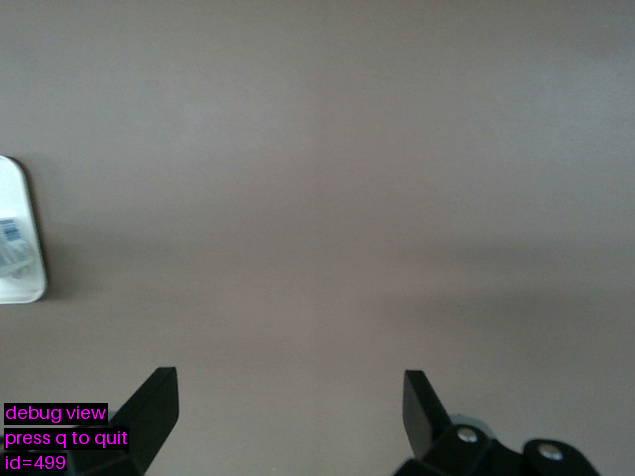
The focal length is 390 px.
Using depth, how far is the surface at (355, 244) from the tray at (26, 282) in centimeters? 49.8
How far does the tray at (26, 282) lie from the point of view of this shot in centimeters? 57.3
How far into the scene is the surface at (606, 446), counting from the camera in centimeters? 58.2
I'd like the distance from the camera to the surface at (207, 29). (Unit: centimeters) 49.6
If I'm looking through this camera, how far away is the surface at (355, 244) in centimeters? 54.2
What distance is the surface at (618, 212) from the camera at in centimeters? 51.1
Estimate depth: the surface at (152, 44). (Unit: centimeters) 50.4
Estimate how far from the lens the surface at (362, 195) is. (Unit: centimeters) 52.7
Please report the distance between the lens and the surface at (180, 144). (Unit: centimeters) 52.8
